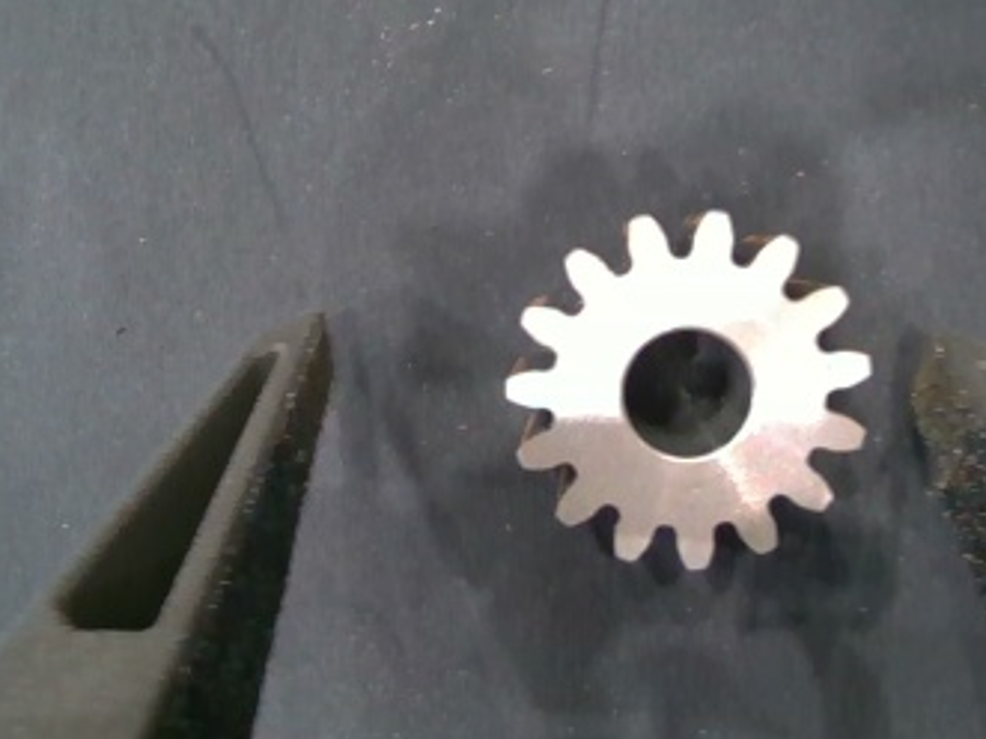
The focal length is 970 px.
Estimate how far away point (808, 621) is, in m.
0.14
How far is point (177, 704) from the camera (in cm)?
7.0
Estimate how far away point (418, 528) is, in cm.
14.0
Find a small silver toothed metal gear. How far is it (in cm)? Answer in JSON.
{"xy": [633, 445], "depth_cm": 11.5}
